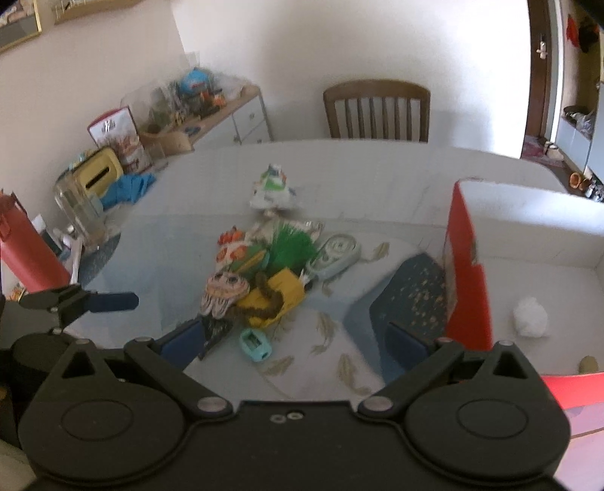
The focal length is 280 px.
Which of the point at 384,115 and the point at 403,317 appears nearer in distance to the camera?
the point at 403,317

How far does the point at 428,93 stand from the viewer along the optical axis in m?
0.90

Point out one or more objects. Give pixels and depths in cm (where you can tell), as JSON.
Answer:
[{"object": "white ball", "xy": [530, 316], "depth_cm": 21.8}, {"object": "brown fuzzy cord", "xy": [276, 298]}, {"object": "teal clip", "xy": [255, 345], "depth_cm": 28.2}, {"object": "dark blue speckled lid", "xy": [412, 298], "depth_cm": 29.8}, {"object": "glass jar", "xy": [79, 208]}, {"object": "white-green toy", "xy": [274, 187], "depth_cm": 40.0}]

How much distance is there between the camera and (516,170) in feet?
1.42

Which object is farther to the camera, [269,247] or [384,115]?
[384,115]

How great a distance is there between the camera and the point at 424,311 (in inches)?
11.16

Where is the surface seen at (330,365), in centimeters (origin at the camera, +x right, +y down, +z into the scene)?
(3.3, 10.7, 26.4)

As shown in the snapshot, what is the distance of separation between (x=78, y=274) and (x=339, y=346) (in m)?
0.55

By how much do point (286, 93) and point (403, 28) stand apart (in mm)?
635

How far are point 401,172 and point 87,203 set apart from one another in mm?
654

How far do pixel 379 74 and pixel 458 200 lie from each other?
1.07 m

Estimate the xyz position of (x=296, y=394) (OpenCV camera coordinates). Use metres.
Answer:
(-0.001, 0.132, 0.249)

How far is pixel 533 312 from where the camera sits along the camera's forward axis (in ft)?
0.72

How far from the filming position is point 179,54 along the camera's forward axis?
1.04 meters

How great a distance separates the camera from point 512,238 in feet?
0.90

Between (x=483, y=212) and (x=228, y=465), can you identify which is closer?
(x=228, y=465)

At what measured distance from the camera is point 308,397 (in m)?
0.24

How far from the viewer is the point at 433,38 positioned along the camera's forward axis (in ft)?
2.58
